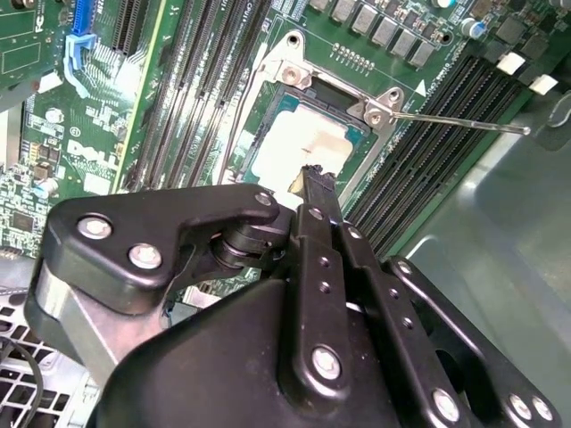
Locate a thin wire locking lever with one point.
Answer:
(464,122)

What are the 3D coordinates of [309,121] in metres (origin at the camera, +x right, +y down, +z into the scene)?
(0.012, -0.044, 0.172)

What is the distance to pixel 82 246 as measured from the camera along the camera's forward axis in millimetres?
65

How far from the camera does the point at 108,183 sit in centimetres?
19.8

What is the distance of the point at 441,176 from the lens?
194 mm

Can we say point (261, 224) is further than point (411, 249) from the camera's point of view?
No

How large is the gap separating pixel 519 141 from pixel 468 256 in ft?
0.21

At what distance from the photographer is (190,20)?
0.499 ft

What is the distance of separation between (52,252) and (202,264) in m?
0.04

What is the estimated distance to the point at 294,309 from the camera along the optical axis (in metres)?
0.07

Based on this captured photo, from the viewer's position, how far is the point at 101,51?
0.523ft

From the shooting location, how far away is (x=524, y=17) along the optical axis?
155 millimetres

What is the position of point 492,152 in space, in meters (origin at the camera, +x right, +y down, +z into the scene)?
(0.113, -0.032, 0.191)

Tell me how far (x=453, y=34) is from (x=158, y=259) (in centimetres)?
16.2

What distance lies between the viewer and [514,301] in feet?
0.49

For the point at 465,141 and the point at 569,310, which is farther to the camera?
the point at 465,141

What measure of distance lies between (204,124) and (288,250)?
99 millimetres

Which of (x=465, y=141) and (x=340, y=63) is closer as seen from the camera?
(x=340, y=63)
